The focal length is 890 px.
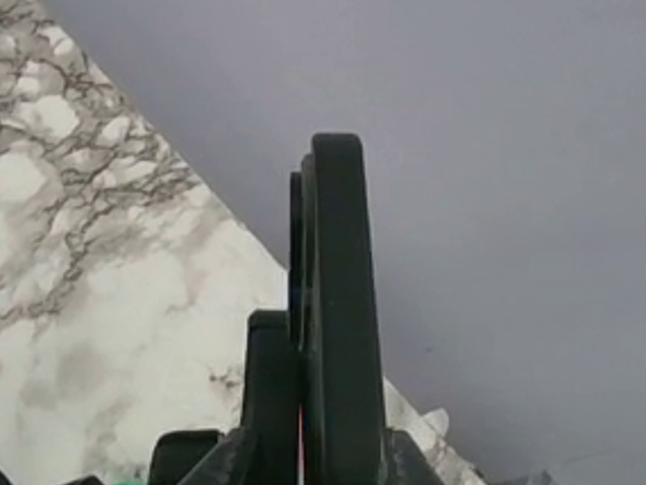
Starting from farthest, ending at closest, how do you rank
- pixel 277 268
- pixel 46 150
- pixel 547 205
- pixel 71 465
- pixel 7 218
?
1. pixel 277 268
2. pixel 547 205
3. pixel 46 150
4. pixel 7 218
5. pixel 71 465

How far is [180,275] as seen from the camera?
449 millimetres

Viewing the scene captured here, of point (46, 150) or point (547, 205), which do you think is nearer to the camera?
point (46, 150)

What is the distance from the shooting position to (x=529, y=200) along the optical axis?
17.96 inches

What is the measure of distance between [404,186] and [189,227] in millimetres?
116

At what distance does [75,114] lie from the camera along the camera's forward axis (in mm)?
445

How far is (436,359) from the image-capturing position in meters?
0.550

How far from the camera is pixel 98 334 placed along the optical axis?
404mm

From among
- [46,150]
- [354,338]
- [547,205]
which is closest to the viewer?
[354,338]

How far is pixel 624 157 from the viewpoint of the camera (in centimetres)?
42.2

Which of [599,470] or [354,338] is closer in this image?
[354,338]

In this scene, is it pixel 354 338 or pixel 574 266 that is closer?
pixel 354 338

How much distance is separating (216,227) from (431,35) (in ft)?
0.491

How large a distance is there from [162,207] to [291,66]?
97 millimetres

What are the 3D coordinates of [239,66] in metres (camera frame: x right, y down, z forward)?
(-0.043, -0.090, 0.476)

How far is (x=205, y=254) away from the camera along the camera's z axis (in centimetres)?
46.6

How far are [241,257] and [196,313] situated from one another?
50 mm

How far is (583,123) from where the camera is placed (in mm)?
419

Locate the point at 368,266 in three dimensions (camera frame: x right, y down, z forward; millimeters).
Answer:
(6, 3, 122)

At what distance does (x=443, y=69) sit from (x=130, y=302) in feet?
0.608

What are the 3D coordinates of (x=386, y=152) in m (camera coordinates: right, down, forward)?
(0.034, -0.046, 0.472)

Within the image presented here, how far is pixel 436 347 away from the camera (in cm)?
54.3

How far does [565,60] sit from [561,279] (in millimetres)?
127
